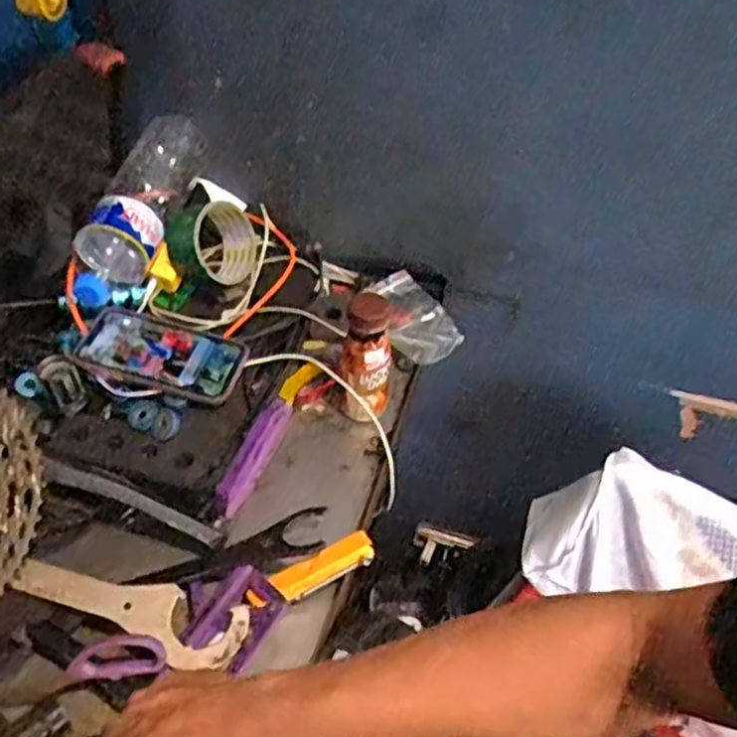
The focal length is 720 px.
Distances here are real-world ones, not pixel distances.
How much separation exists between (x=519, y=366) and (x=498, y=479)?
0.255 meters

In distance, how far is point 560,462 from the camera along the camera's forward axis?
43.71 inches

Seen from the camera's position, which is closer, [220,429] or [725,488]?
[220,429]

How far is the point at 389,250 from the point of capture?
0.885 metres

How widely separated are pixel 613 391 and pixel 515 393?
0.138 meters

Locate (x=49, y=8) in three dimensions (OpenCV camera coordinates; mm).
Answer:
(-302, -341, 679)

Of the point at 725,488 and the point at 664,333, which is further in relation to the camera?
the point at 725,488

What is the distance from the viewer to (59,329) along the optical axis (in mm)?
723

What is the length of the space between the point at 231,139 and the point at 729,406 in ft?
2.299

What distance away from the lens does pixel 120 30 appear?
791 millimetres

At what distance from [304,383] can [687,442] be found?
1.798 ft

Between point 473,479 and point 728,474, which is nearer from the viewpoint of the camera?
point 728,474

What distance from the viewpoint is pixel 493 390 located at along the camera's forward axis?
1053mm

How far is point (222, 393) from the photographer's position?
0.666 meters

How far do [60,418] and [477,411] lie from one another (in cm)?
62.3

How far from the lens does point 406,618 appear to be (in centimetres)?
127.5

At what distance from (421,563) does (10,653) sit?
0.842 m

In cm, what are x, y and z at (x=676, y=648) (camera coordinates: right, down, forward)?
(15.5, 14.0, 36.3)

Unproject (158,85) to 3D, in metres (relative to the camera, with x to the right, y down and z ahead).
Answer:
(-0.238, -0.320, 0.813)

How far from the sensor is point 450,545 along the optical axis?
1268mm

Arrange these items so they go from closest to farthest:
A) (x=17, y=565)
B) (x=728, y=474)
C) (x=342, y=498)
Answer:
(x=17, y=565)
(x=342, y=498)
(x=728, y=474)

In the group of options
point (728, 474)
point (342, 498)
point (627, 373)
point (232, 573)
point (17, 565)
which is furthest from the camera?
point (728, 474)

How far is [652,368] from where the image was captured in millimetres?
898
